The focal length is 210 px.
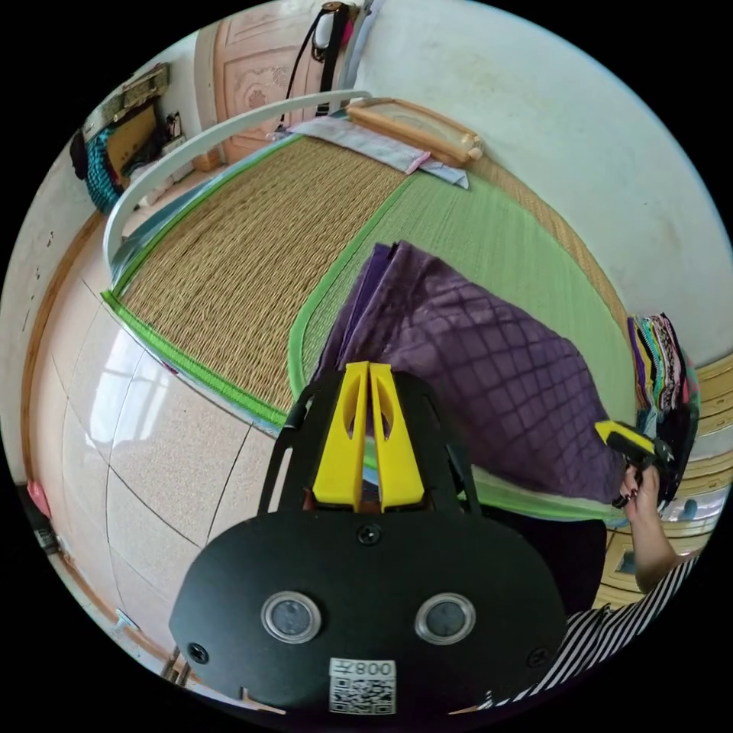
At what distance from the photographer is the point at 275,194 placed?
234 millimetres

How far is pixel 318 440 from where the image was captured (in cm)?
7.9

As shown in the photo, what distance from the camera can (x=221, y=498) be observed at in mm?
596

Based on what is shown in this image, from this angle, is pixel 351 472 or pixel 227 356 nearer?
pixel 351 472

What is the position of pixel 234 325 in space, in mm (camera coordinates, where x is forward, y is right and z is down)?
(188, -138, -48)

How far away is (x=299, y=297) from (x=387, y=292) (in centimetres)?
9.2

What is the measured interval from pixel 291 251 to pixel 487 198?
46.4 cm

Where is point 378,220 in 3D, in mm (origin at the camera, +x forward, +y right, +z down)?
(260, 9, -216)

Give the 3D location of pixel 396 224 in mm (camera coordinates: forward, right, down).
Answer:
(265, 36, -213)

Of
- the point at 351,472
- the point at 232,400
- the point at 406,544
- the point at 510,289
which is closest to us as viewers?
the point at 406,544

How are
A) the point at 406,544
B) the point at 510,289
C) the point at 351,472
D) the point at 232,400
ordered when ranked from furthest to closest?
the point at 510,289
the point at 232,400
the point at 351,472
the point at 406,544

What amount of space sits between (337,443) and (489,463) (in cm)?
19.4

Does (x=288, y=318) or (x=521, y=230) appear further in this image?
(x=521, y=230)

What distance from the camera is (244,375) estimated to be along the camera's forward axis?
0.182 metres

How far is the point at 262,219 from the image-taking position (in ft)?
0.723

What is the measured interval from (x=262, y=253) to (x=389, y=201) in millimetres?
211

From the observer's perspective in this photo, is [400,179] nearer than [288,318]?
No

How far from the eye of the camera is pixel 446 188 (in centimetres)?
32.1

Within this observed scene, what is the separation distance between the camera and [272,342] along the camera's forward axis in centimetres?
19.5

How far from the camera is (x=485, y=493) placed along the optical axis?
19.7 centimetres

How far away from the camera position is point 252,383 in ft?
0.597

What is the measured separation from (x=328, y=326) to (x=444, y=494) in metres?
0.186
